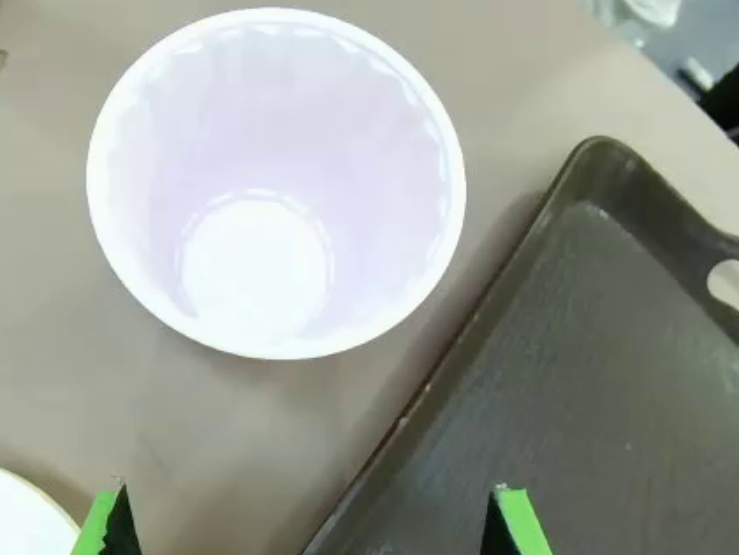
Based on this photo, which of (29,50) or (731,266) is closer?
(29,50)

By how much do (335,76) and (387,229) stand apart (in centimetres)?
5.1

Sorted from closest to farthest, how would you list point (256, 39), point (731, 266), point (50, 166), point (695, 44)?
point (256, 39), point (50, 166), point (731, 266), point (695, 44)

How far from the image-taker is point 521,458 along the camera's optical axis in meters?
0.26

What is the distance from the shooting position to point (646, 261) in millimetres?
300

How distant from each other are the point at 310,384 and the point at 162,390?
58 millimetres

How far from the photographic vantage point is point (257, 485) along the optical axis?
0.774 feet

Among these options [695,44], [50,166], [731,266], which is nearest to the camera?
[50,166]

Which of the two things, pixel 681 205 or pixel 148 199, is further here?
pixel 681 205

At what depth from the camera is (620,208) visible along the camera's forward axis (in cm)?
30.0

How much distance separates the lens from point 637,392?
0.28 metres

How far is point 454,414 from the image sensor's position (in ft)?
0.84

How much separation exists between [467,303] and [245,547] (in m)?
0.14

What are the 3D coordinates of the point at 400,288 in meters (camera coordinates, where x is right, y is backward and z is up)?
(0.008, -0.165, -0.003)

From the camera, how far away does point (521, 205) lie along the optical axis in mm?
291

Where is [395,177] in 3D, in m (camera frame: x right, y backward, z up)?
(0.008, -0.191, 0.030)

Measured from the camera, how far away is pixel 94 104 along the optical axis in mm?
255

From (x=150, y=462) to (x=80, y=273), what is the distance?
0.264ft

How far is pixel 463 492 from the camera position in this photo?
0.821 ft

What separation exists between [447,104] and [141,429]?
0.648ft

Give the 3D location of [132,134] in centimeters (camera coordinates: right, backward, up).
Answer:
(-6.2, -16.0, 3.9)

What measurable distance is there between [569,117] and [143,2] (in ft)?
0.70

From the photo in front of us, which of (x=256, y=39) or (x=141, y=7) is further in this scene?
(x=141, y=7)
